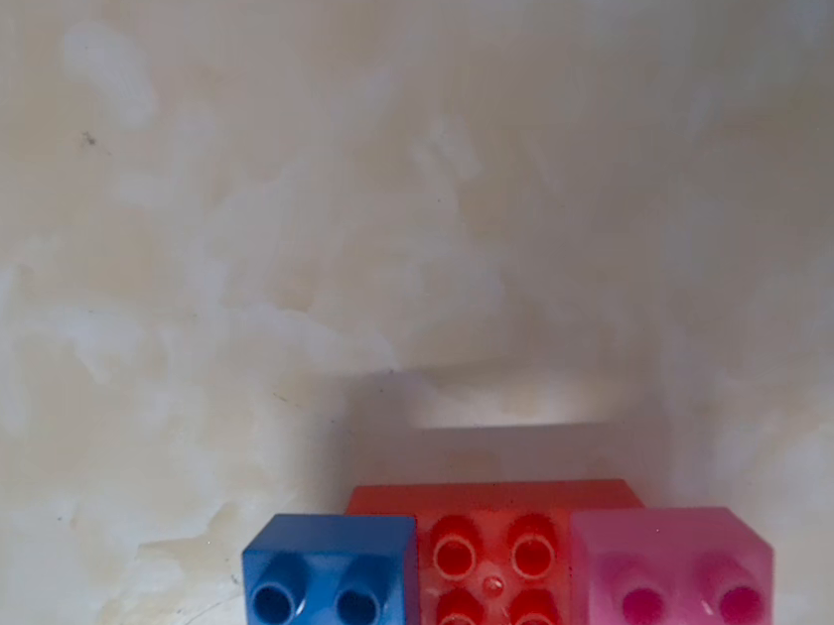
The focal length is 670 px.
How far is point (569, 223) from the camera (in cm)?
15.1
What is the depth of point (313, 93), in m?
0.153
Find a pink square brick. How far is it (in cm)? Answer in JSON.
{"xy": [674, 570], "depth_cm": 12.0}
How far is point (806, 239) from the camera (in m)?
0.146
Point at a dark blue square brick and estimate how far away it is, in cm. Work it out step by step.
Pixel: (330, 570)
Edge pixels: (247, 616), (417, 616)
Span in pixels = 417 - 247 = 170 px
True span ~ 3.2 cm
Depth = focal length * true span / span in pixels = 670 * 3.2 / 170 = 12.6 cm
